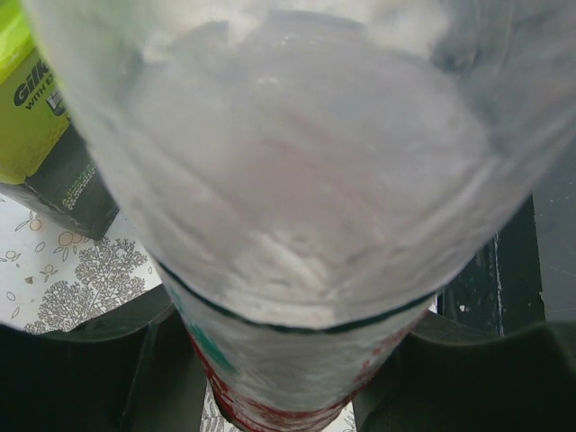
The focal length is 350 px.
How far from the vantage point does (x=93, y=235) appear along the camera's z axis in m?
0.253

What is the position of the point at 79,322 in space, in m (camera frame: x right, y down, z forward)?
(-0.148, 0.076, 0.258)

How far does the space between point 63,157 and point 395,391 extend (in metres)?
0.170

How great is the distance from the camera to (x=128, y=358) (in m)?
0.063

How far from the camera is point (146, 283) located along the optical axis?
27.4cm

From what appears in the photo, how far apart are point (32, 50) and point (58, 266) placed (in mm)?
191

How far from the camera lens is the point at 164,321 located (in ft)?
0.254

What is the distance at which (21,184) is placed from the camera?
14.7 cm

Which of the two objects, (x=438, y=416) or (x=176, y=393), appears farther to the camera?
(x=176, y=393)

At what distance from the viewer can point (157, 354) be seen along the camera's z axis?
0.239 ft

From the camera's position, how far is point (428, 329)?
7.4 cm

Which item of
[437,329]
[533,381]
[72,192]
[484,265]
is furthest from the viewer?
[484,265]

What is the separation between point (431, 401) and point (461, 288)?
1.064 ft

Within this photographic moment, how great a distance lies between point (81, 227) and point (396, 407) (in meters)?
0.219

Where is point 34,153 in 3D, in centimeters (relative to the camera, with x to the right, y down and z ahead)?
(-10.2, -2.7, 14.4)

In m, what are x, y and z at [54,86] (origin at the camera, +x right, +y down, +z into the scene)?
(-0.089, -0.052, 0.137)

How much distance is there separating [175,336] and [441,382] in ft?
0.188

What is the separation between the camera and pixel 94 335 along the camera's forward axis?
0.069 metres

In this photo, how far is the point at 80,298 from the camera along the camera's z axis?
0.858 feet

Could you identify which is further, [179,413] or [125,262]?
[125,262]

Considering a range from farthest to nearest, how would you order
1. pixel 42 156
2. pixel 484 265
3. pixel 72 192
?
1. pixel 484 265
2. pixel 72 192
3. pixel 42 156

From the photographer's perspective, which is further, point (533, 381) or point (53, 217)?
point (53, 217)

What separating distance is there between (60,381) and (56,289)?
0.257 meters
